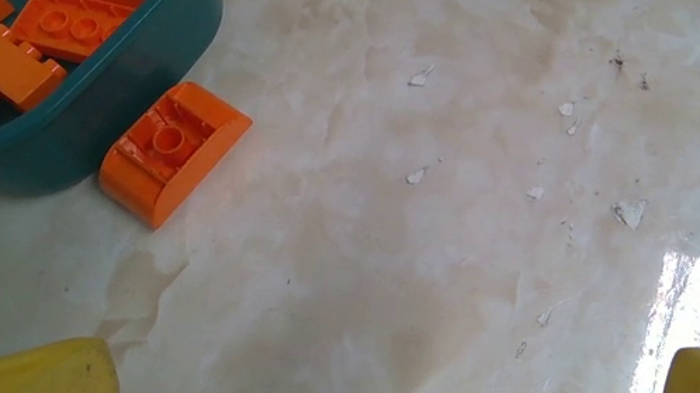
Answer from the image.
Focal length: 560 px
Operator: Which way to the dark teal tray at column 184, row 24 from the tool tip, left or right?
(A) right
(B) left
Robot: B
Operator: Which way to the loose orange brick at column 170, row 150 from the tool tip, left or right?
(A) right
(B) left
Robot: B
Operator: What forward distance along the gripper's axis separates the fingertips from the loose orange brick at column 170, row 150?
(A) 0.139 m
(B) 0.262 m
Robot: A
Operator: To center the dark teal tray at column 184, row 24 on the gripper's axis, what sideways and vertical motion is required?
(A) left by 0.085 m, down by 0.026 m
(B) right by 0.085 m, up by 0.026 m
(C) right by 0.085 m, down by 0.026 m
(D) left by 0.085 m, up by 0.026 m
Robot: D
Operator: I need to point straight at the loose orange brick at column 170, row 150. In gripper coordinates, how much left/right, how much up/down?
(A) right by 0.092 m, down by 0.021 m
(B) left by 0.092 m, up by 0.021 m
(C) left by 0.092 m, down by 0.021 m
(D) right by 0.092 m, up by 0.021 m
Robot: C
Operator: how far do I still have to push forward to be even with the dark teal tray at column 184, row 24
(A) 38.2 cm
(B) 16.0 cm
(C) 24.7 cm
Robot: B
